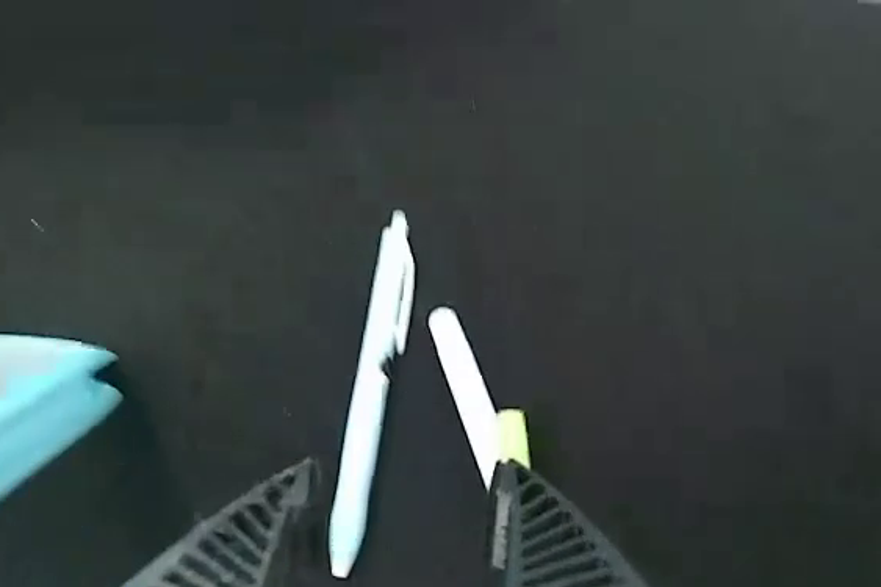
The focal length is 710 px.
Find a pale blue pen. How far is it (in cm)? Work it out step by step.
Position in the image: (390, 304)
Endpoints: (339, 576), (406, 221)
Apparent span = sqrt((406 - 339)**2 + (576 - 221)**2) = 361 px
Physical span ~ 14.1 cm
Distance = focal length * physical span / apparent span = 710 * 14.1 / 361 = 27.7 cm
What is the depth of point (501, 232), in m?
0.287
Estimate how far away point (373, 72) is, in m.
0.321
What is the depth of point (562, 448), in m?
0.252
